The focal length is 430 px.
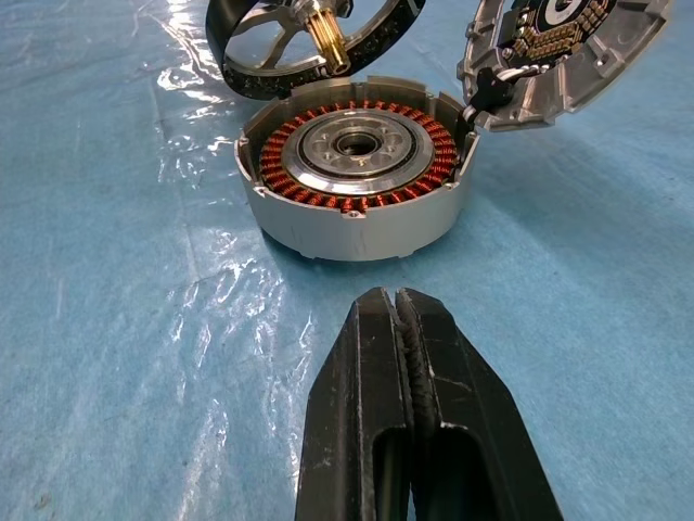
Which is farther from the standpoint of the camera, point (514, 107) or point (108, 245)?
point (108, 245)

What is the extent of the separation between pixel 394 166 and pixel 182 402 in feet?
0.355

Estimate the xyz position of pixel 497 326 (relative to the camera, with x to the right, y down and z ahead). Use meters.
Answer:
(0.052, 0.022, 0.145)

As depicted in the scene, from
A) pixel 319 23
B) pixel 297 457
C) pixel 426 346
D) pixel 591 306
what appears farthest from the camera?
pixel 319 23

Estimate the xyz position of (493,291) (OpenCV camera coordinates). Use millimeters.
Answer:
(54, 10, 154)

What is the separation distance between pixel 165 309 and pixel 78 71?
0.780 ft

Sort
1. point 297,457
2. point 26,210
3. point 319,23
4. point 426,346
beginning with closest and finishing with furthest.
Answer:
point 426,346, point 297,457, point 319,23, point 26,210

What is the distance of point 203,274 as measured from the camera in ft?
0.549

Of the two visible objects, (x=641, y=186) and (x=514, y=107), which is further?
(x=641, y=186)

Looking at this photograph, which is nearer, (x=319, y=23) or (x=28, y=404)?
(x=28, y=404)

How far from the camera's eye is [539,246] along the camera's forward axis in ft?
0.543

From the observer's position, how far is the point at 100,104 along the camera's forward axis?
0.867 feet

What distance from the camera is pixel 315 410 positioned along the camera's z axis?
0.212ft

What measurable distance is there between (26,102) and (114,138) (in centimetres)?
8.8

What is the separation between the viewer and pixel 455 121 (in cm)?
17.8

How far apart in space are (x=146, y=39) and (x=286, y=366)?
307mm

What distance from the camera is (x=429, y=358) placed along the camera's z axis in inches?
2.74

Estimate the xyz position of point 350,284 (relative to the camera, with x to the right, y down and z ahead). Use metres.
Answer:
(0.003, 0.008, 0.160)

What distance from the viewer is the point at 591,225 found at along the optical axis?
0.172 meters

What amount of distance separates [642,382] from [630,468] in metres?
0.027

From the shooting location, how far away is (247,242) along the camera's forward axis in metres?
0.178

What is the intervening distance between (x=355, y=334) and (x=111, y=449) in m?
0.096

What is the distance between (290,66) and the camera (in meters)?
0.195
